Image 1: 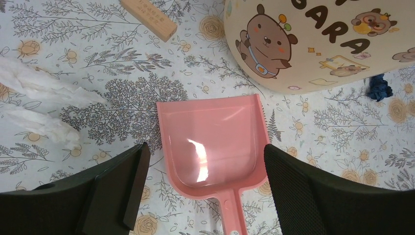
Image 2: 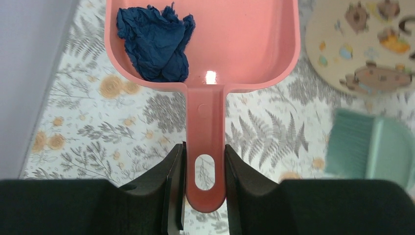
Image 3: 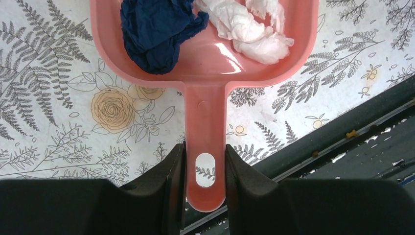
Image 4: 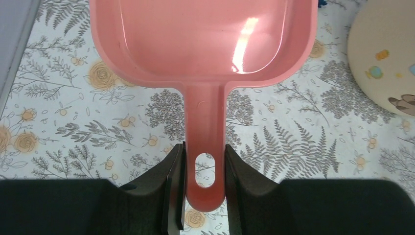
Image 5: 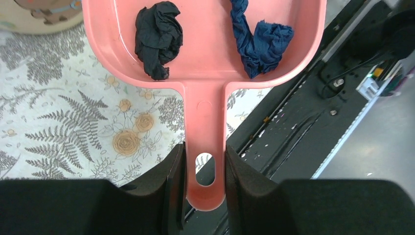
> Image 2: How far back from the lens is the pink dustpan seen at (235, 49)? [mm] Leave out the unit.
179
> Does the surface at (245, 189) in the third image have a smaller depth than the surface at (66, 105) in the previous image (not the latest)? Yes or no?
yes
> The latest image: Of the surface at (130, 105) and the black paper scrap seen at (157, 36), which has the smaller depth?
black paper scrap seen at (157, 36)
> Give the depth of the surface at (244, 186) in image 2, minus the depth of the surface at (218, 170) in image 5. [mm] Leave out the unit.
-64
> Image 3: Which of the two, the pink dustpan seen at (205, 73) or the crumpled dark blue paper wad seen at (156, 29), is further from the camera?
pink dustpan
